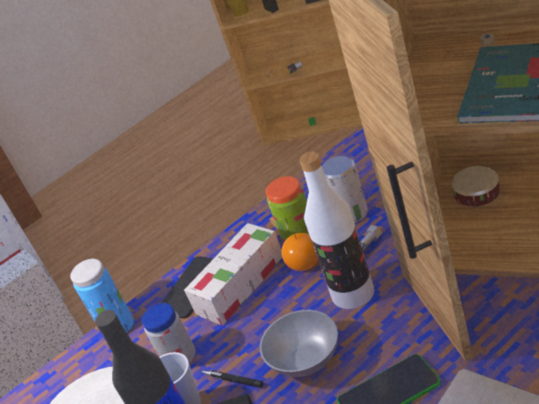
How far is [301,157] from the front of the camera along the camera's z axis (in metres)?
1.32

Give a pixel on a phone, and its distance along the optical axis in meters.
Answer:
(395, 384), 1.309 meters

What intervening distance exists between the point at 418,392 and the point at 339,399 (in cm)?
12.2

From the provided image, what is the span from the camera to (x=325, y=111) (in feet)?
12.26

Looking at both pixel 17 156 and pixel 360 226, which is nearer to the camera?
pixel 360 226

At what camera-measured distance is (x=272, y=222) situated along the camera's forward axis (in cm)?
170.2

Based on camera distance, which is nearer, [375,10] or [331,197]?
[375,10]

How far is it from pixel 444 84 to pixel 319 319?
432mm

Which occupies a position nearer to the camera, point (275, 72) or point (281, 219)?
point (281, 219)

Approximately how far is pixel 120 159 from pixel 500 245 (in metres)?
2.72

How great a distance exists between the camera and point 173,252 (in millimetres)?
3296

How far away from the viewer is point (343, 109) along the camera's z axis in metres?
3.71

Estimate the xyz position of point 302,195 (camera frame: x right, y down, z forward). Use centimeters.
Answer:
(6.2, -1.2, 159.4)

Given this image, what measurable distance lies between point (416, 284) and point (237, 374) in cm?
33.4

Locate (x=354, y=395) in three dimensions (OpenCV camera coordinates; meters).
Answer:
(0.131, 0.297, 1.315)

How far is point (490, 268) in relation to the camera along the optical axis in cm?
143.4

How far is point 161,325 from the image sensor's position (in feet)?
4.63

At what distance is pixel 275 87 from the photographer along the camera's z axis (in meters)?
3.68
